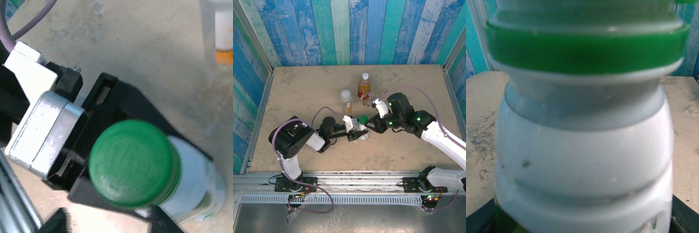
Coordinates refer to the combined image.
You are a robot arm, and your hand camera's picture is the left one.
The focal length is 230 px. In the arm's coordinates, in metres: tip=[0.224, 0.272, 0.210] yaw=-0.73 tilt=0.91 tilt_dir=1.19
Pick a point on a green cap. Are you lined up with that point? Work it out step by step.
Green cap: at (133, 162)
Going straight down, the gripper lands at: (180, 221)
Offset right in the image ≈ 0.011 m (as if seen from straight overhead; perspective puts the point's pixel left of the landing spot)
Offset up in the image ≈ 0.023 m
Image right, in the arm's axes = (cos(yaw), sin(yaw)) = (cos(-0.73), sin(-0.73)) = (0.745, -0.667)
Image up, in the arm's axes = (-sin(yaw), cos(yaw)) = (0.667, 0.745)
Move = offset right × image right + offset up × image up = 0.011 × (0.745, -0.667) + 0.023 × (0.667, 0.745) = (0.024, 0.010) m
Goal = tip + move = (0.224, 0.272) + (0.024, 0.010) = (0.248, 0.282) m
Length of the move = √(0.024² + 0.010²) = 0.026 m
Lined up (within 0.02 m)? 0.026 ≥ 0.02, so no
